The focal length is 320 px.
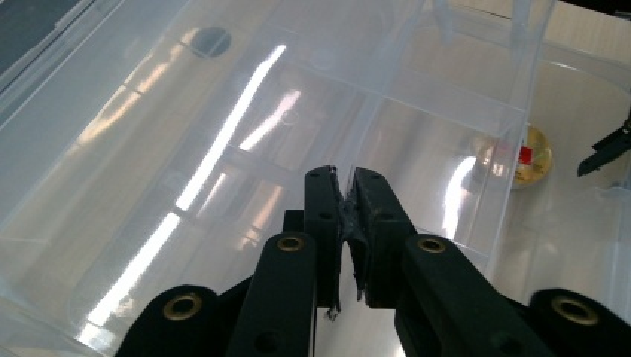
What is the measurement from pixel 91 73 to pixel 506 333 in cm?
46.3

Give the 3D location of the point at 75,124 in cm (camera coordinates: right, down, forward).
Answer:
(-26.3, -6.0, 35.0)

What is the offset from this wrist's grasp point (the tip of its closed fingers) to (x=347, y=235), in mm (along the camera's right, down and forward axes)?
(-1, 8, -27)

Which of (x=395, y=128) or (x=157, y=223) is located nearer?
(x=157, y=223)

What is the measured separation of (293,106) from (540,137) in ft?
0.80

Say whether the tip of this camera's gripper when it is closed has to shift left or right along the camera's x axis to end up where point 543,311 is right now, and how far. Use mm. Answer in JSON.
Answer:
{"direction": "right", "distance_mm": 31}

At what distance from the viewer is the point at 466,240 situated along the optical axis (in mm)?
293

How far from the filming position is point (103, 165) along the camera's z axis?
1.085ft

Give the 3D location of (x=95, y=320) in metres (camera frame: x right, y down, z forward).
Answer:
(-0.189, 0.122, 0.275)

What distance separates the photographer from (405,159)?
0.33 m

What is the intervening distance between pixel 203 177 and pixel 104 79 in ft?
0.60

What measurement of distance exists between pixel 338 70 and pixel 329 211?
315 millimetres

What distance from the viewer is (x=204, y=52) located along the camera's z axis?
0.38 metres

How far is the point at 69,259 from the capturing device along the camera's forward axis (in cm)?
29.5

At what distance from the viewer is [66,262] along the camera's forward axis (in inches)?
11.59

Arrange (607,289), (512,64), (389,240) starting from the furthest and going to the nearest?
(512,64), (607,289), (389,240)

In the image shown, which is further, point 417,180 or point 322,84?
point 322,84

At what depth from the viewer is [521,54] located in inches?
14.68

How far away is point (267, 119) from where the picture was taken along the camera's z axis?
347 mm

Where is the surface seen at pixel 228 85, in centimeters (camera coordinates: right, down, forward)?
(-9.9, -10.6, 36.5)

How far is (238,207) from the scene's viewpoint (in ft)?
1.02

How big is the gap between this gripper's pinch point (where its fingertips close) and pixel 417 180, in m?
0.22

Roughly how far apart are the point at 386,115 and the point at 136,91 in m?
0.28

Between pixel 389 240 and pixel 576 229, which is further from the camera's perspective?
pixel 576 229

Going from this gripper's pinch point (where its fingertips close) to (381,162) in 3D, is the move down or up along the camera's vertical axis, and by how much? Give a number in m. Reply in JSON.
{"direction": "up", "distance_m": 0.023}

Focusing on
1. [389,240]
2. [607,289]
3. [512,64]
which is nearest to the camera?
[389,240]

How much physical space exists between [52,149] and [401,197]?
36.5cm
